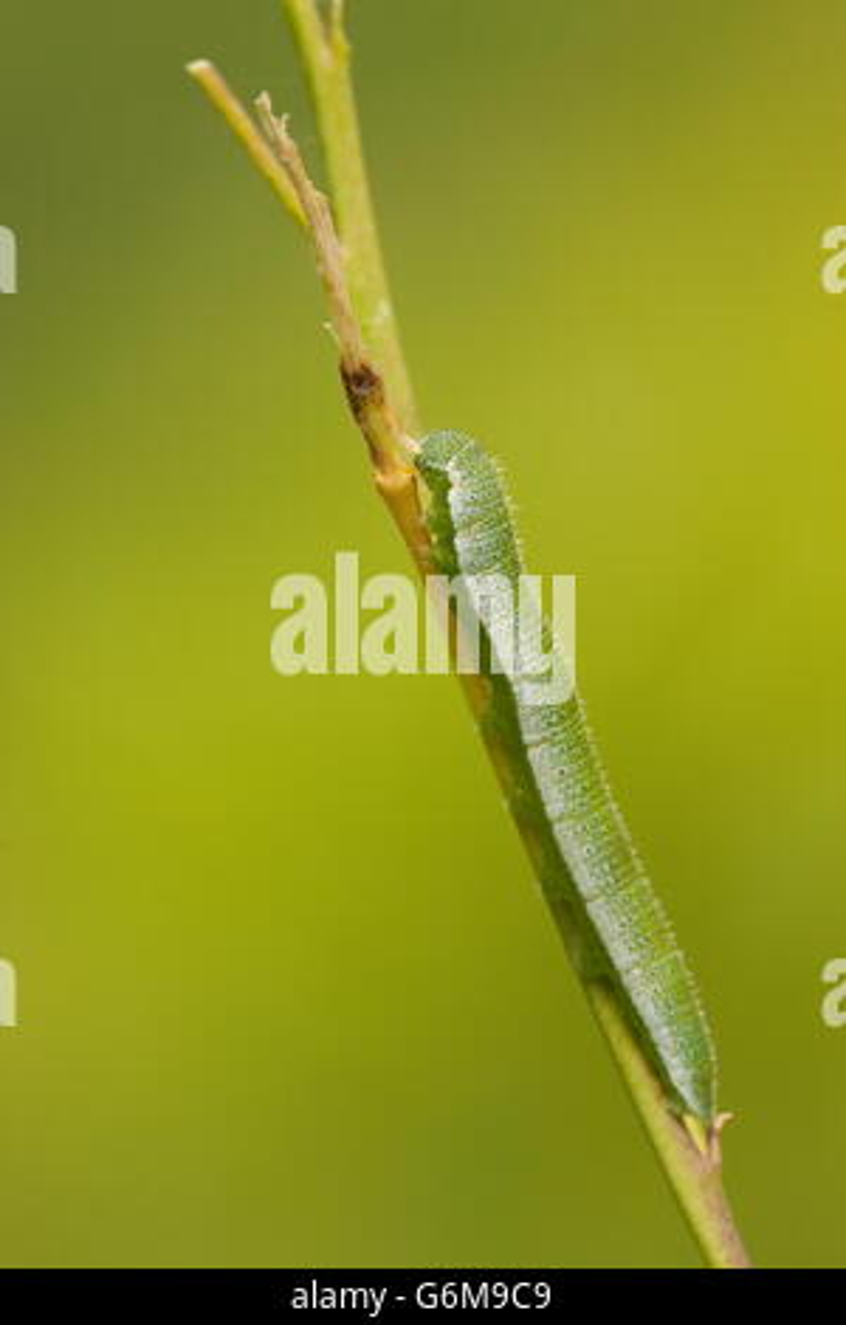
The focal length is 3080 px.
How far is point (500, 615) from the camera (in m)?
0.126
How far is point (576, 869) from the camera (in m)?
0.128
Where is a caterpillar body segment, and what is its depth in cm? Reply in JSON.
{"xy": [568, 782], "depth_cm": 12.8}
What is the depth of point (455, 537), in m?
0.126
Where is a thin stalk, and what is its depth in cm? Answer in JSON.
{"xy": [246, 133], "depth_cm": 10.9}
